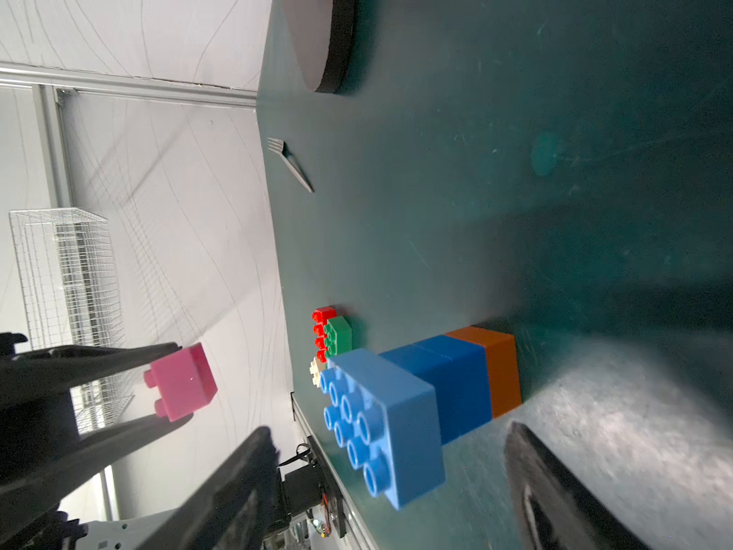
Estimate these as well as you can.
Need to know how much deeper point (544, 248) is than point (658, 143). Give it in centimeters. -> by 3.5 cm
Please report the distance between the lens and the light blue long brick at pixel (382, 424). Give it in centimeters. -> 9.5 cm, roughly.
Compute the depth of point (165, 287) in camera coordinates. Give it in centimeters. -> 84.3 cm, roughly.
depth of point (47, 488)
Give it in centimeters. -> That's 15.1 cm.
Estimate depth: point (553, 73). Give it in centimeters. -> 11.4 cm.
